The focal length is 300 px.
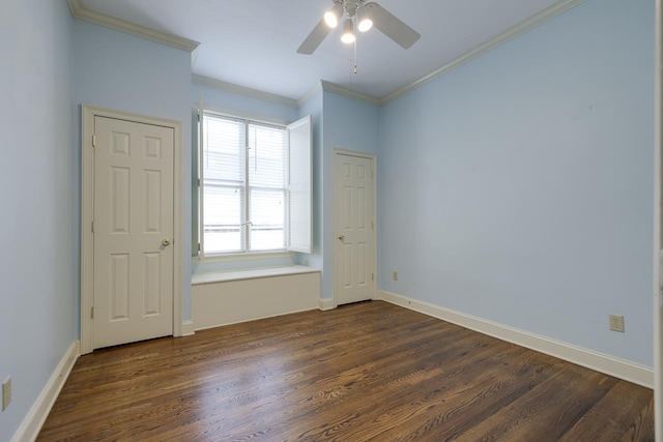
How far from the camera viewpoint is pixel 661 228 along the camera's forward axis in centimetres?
47

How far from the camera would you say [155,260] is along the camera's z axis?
278 centimetres

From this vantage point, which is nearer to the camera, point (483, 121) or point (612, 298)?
point (612, 298)

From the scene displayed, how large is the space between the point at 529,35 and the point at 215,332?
4041mm

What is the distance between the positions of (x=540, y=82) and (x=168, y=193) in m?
3.51

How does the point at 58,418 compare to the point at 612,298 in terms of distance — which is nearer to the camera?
the point at 58,418

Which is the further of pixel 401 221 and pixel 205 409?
pixel 401 221

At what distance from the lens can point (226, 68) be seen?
337 centimetres

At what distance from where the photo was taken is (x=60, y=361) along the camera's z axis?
204 cm

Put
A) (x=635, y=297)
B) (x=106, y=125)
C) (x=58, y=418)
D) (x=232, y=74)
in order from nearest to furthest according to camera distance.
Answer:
(x=58, y=418) < (x=635, y=297) < (x=106, y=125) < (x=232, y=74)

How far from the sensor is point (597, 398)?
1875 millimetres

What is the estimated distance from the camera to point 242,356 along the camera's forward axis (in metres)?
2.47

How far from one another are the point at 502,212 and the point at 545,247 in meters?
0.47

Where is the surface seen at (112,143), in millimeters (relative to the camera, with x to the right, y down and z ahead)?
(-1920, -681, 2592)

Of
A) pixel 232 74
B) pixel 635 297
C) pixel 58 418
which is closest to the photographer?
pixel 58 418

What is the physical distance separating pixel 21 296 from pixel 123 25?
2.41 metres

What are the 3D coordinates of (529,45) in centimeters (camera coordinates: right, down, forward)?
(176, -156, 262)

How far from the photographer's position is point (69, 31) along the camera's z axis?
93.1 inches

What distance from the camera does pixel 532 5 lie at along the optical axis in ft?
7.89

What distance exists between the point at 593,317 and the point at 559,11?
96.1 inches

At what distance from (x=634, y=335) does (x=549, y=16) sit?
2.55 metres

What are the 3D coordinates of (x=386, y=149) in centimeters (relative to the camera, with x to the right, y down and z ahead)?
(78, -100, 416)

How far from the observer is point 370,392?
1.93 metres
